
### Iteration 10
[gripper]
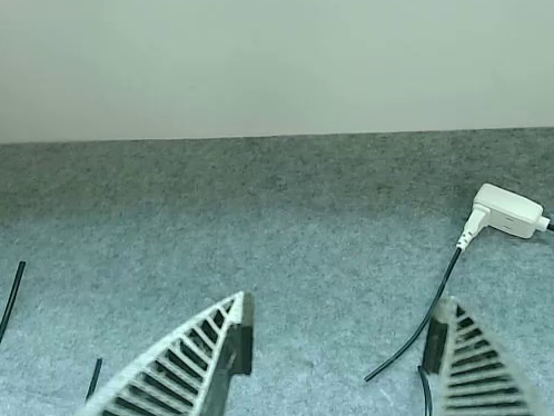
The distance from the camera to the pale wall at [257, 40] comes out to 439 mm.
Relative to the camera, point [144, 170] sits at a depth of 560 mm.
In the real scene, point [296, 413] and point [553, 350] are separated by 185 mm, point to point.

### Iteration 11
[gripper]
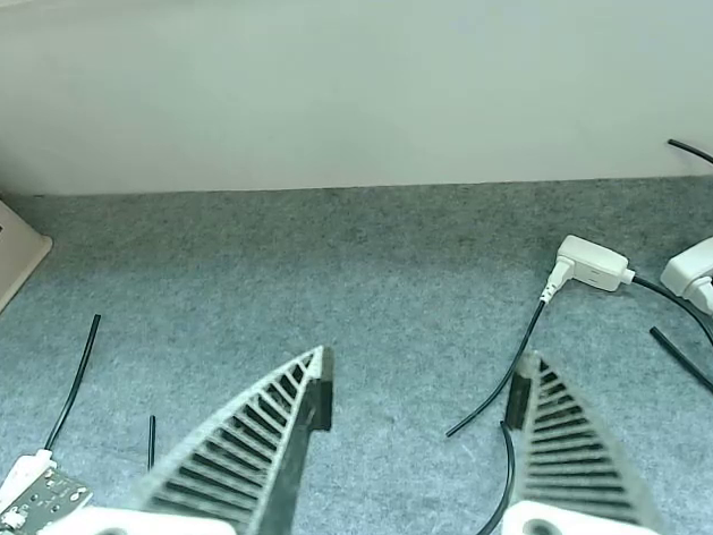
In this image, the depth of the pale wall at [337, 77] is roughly 427 mm.
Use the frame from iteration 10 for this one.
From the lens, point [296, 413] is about 362 mm away.
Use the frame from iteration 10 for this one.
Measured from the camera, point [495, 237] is 401 mm away.
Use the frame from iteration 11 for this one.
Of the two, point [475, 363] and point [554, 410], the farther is point [475, 363].
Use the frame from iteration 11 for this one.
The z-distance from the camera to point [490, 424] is 362 mm.
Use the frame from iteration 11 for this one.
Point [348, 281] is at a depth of 468 mm.
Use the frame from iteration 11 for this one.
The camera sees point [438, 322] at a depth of 420 mm.
